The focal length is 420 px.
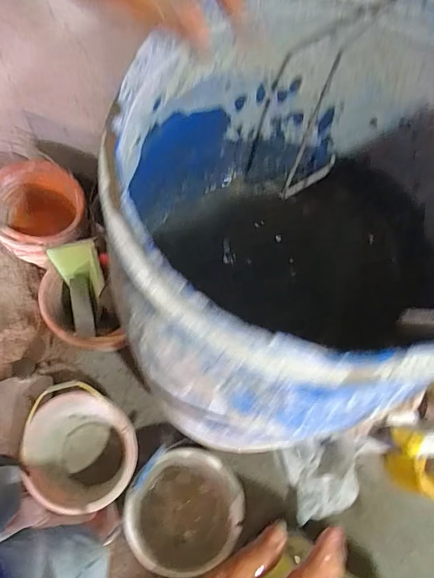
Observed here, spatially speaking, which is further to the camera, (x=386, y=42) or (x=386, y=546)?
(x=386, y=546)

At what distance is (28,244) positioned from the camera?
1.13 meters

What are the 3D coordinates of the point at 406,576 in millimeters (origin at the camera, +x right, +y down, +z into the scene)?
(534, 817, 1079)

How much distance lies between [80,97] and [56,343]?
26.09 inches

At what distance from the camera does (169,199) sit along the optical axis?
0.77 m

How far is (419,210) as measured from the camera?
69.4cm

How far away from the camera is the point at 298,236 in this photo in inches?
32.52

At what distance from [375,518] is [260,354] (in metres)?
1.11

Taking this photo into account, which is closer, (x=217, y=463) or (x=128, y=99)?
(x=128, y=99)

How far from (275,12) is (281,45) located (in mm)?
51

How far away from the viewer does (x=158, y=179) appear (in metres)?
0.69

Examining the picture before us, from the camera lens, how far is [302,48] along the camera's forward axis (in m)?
0.58

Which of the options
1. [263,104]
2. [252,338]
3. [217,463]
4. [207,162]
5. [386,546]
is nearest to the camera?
[252,338]

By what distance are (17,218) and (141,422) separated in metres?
0.73

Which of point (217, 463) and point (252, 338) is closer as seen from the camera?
point (252, 338)

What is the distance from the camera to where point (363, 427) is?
1093mm

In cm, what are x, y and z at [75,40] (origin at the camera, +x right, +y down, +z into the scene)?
(-30.8, -50.5, 97.6)

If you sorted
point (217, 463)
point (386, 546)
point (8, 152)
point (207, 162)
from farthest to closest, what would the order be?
1. point (8, 152)
2. point (386, 546)
3. point (217, 463)
4. point (207, 162)

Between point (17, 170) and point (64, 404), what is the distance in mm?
670

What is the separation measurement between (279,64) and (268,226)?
0.957 feet

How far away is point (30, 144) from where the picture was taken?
1323 millimetres

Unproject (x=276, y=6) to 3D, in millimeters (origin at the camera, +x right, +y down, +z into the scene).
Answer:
(59, -287, 513)

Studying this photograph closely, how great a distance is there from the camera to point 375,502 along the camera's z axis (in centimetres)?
116.5
